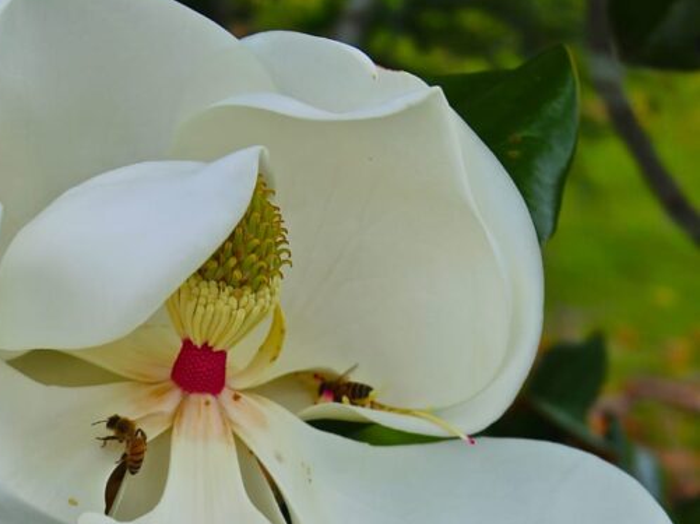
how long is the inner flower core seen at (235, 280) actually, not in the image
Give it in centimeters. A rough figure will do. ~5cm
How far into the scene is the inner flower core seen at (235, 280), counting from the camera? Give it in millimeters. ~553mm
